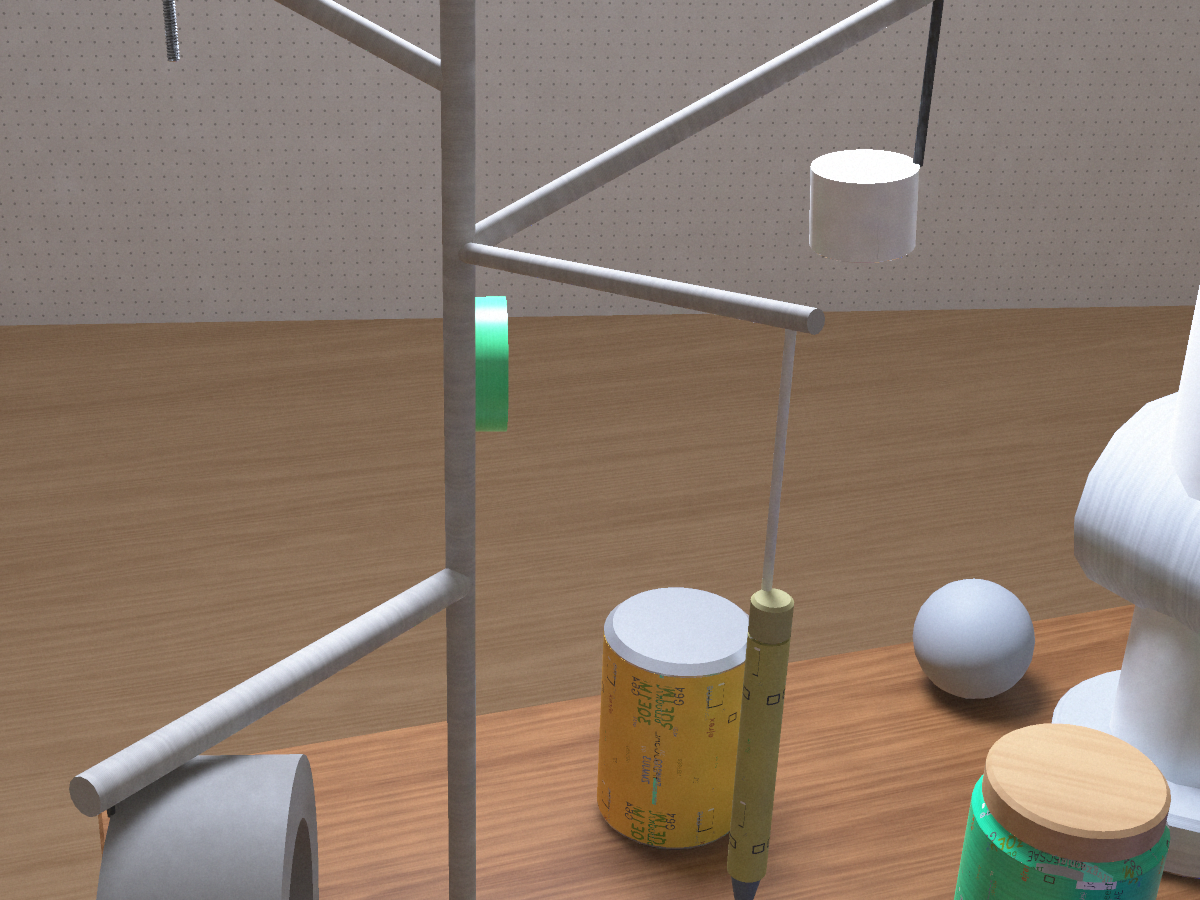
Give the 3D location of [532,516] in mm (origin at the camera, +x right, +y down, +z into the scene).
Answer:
(-105, 103, 2568)

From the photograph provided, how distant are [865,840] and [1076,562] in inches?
69.99

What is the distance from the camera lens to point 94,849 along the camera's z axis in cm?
186.1

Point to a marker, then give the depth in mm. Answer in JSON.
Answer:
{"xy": [759, 739], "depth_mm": 466}

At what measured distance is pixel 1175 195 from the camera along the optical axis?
3.331 meters

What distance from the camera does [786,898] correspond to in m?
0.783

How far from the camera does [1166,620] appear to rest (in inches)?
31.01

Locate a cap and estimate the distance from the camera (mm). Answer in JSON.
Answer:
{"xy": [863, 205], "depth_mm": 565}

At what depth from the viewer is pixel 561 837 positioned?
2.677 ft

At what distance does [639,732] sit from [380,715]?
1.370 m

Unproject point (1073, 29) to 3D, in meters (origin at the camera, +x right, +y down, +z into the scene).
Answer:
(0.901, -0.800, 3.145)

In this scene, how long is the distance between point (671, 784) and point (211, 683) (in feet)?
4.831

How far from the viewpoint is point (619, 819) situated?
810 millimetres

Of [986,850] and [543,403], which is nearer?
[986,850]

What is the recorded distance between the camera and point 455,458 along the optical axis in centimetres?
55.3

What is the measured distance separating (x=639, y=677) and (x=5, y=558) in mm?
1863

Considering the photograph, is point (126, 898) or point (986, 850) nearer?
point (126, 898)

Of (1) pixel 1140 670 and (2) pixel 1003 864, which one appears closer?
(2) pixel 1003 864

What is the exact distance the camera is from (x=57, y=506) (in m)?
2.545
